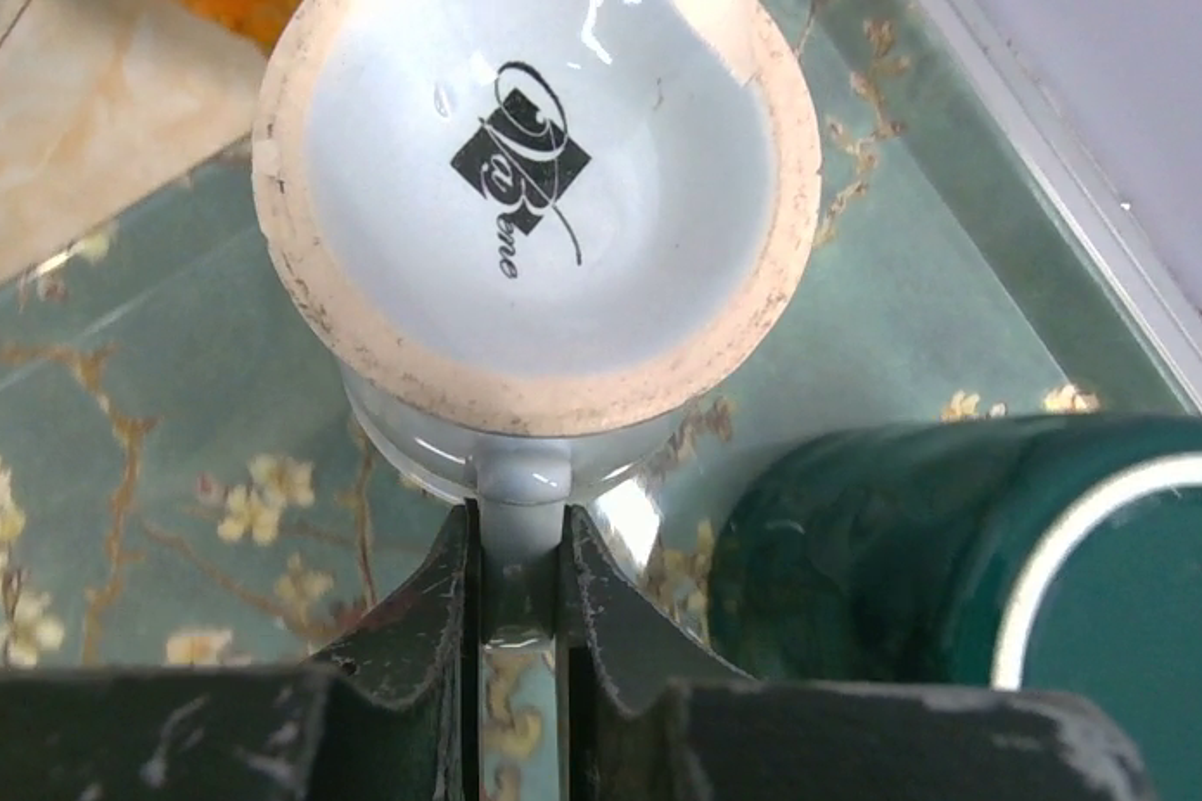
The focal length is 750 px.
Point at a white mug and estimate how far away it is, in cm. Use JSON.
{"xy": [535, 160], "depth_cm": 10.4}
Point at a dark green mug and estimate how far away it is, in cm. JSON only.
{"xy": [1040, 552], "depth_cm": 9.9}
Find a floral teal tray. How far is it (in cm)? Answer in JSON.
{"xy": [113, 497], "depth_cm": 16.9}
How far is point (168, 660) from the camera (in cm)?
16.8
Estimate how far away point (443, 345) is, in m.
0.10
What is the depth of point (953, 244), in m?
0.20
